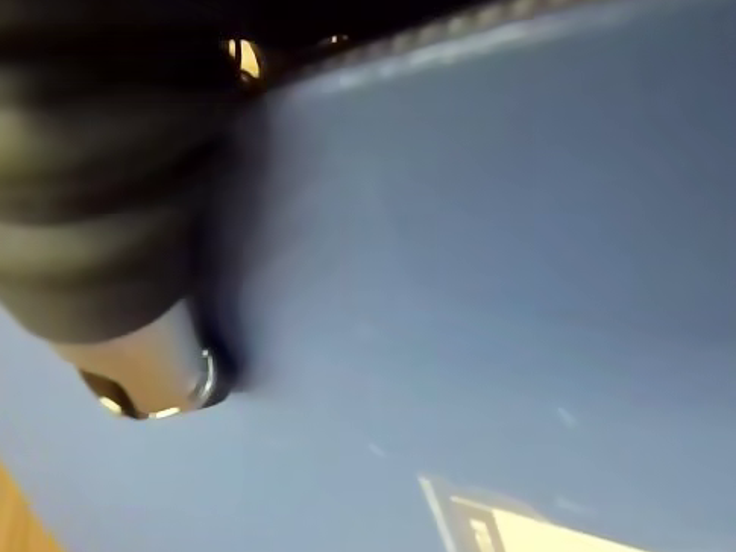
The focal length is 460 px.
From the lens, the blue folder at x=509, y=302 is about 6.3 cm away.
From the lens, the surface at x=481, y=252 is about 6.2 cm away.
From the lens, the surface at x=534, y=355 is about 6.3 cm away.
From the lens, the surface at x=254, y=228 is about 6.5 cm away.
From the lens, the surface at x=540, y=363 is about 6.3 cm away.
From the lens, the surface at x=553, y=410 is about 6.5 cm away.
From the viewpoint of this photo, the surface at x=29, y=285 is 6.3 cm away.
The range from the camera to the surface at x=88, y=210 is 5.5 cm.
